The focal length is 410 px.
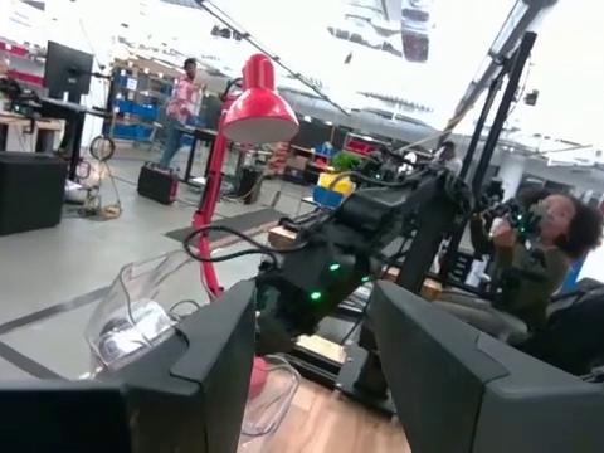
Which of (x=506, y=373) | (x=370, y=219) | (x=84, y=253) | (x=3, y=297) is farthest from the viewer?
(x=84, y=253)

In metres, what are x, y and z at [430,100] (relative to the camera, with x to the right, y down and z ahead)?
(1.603, -1.582, 5.168)

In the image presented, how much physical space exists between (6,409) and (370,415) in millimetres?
773

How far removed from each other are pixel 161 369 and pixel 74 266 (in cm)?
328.3

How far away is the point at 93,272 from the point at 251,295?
10.483 feet

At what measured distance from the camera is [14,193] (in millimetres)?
3006

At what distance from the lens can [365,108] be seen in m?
5.366

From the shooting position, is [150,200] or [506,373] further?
[150,200]

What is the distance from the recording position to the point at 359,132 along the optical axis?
544.7 centimetres

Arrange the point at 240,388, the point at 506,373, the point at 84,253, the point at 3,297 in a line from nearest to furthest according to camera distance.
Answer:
the point at 506,373 → the point at 240,388 → the point at 3,297 → the point at 84,253

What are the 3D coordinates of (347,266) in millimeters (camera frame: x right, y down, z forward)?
(48, 42, 441)

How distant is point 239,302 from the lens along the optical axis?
88mm

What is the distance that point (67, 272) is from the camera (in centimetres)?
277.3

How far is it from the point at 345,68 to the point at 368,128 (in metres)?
0.829

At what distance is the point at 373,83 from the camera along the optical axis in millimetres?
5282

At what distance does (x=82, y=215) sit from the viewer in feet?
13.108

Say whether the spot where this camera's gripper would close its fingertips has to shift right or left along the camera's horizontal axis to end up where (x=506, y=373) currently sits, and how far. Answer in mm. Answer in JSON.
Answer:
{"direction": "right", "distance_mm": 26}

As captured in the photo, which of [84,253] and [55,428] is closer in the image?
[55,428]

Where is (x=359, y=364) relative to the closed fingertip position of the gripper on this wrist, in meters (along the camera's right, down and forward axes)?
(0.109, 0.257, 0.713)

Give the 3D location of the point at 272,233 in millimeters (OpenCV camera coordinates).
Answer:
(-142, 32, 1911)

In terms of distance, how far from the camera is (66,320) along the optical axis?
222.6 cm

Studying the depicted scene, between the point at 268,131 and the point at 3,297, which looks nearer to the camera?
the point at 268,131

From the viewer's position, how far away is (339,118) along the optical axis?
546.4 centimetres

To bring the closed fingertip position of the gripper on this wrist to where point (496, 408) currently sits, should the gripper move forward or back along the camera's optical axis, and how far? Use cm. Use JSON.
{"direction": "back", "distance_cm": 5.2}

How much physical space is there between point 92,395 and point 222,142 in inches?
26.16

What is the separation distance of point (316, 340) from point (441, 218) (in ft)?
1.562

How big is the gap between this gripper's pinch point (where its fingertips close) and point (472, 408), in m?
0.052
